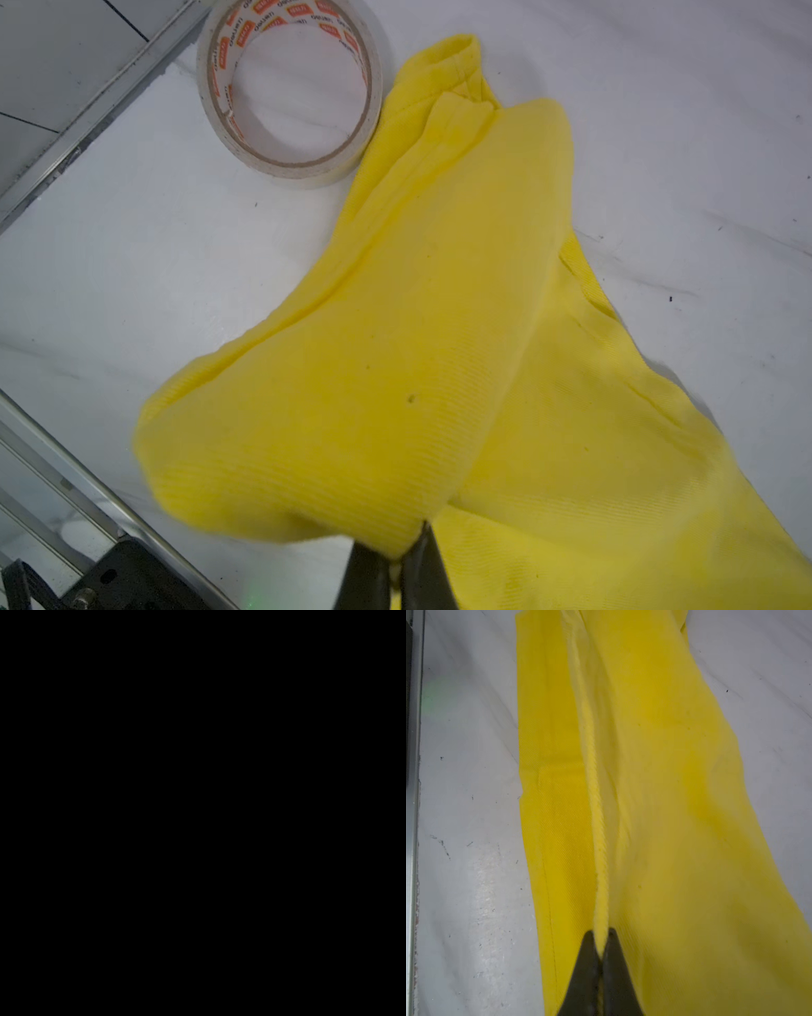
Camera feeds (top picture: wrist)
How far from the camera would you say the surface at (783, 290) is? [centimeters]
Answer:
Roughly 24.5 centimeters from the viewpoint.
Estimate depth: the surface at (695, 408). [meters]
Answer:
It's about 0.239 meters away.
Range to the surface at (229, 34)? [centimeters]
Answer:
16.8 centimeters.
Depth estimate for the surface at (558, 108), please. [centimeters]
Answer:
Depth: 20.2 centimeters.
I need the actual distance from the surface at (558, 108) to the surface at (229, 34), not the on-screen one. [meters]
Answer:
I get 0.177 meters.
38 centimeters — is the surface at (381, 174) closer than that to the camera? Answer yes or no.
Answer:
yes
